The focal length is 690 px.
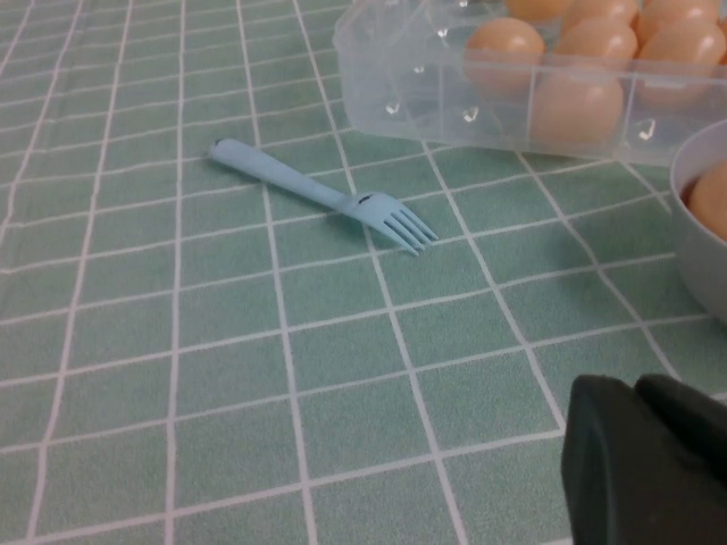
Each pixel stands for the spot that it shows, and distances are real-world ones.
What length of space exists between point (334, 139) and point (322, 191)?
0.06 m

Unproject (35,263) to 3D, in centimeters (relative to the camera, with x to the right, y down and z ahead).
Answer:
(-16.7, -0.8, 35.3)

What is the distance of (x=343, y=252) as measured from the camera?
33.3 cm

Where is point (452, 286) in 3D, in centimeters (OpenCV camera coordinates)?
(3.9, 0.3, 30.8)

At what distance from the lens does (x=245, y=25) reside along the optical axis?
1.827ft

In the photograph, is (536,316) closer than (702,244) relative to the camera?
No

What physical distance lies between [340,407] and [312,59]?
0.31 m

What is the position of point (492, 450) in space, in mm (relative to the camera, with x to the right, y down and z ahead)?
(45, 60, 244)

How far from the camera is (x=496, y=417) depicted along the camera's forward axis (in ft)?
0.83

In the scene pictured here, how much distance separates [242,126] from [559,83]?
19.6 cm

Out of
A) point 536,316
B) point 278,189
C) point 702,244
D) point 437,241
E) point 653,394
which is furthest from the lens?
point 278,189

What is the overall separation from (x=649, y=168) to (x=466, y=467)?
0.20 metres

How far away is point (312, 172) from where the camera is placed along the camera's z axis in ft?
1.28

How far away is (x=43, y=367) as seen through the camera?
29.9 cm

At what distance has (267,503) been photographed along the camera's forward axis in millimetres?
239

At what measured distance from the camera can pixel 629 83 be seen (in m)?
0.33

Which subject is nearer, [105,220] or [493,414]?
[493,414]

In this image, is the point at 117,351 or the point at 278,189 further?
the point at 278,189

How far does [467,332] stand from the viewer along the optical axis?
0.29m

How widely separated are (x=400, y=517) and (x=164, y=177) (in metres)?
0.26

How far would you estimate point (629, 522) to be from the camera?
68mm

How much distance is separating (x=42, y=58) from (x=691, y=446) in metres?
0.58

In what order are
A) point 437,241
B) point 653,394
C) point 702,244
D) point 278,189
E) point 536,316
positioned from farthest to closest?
point 278,189, point 437,241, point 536,316, point 702,244, point 653,394
